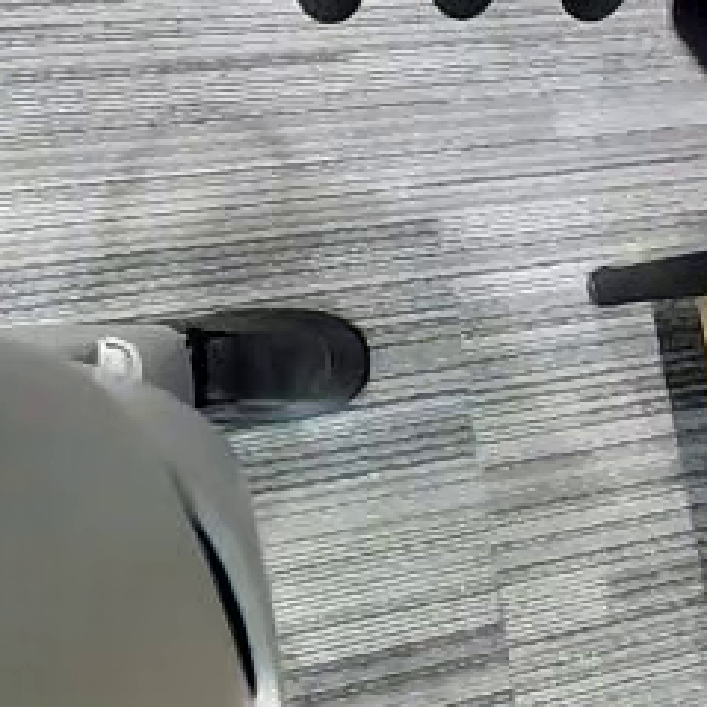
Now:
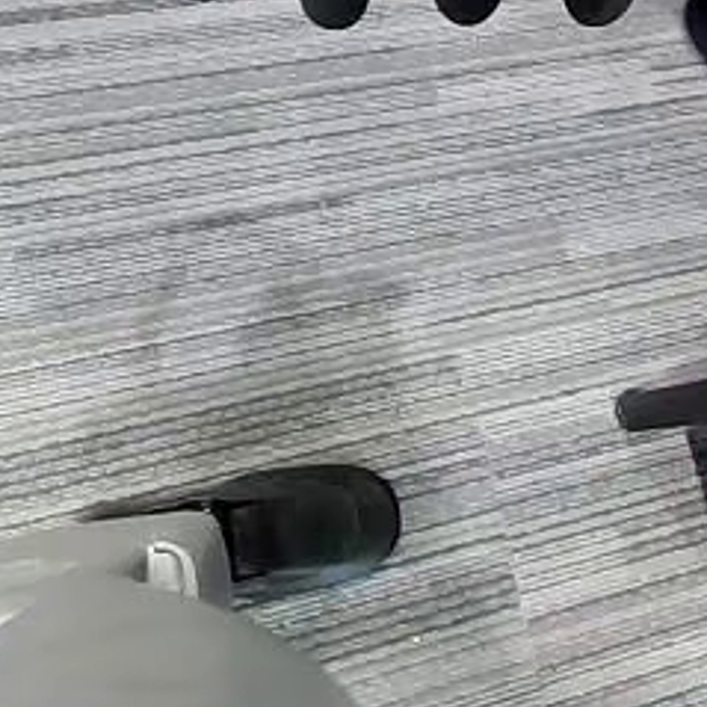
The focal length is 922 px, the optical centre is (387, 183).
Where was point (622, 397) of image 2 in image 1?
[596, 273]
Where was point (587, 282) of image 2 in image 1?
[573, 161]
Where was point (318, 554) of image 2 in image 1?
[287, 389]
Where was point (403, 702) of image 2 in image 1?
[356, 530]
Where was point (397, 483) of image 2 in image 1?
[370, 333]
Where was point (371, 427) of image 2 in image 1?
[348, 278]
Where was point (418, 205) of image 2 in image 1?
[413, 70]
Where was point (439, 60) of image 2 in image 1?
out of view
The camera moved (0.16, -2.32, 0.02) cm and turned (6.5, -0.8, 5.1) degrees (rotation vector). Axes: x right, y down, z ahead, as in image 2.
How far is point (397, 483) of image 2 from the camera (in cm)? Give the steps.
In image 1: (370, 333)
Lens distortion: small
With the camera's turn undone = (370, 333) rotated by (-6.5, 0.8, -5.1) degrees = (401, 443)
Parallax in y = 443 − 483 = -40 px
Pixels from centre = 443 − 183 = 260 px
Depth = (focal length × move down − pixels from centre × move ahead) / parallax = (922 × (-2.32) − 260 × 0.02) / (-40) = (-2139.04 − 5.2) / (-40) = -2144.24 / (-40) = 53.6 cm
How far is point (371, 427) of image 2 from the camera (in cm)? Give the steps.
In image 1: (348, 278)
Lens distortion: small
With the camera's turn undone = (348, 278) rotated by (-6.5, 0.8, -5.1) degrees = (374, 388)
Parallax in y = 388 − 427 = -39 px
Pixels from centre = 388 − 183 = 205 px
Depth = (focal length × move down − pixels from centre × move ahead) / parallax = (922 × (-2.32) − 205 × 0.02) / (-39) = (-2139.04 − 4.1) / (-39) = -2143.14 / (-39) = 55.0 cm
